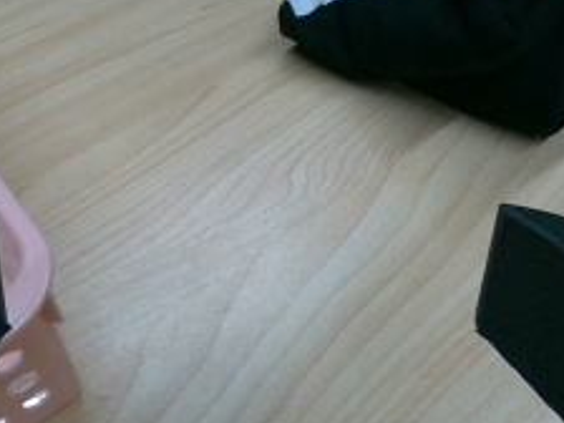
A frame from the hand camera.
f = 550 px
the spot at pixel x=338, y=86 depth value ... 29.7 cm
the spot at pixel x=41, y=265 observed depth ... 11.9 cm
the spot at pixel x=540, y=313 depth ... 8.8 cm
the spot at pixel x=235, y=341/the spot at pixel x=119, y=217 farther from lens ... The spot at pixel x=119, y=217
the spot at pixel x=237, y=313 z distance from camera ... 20.9 cm
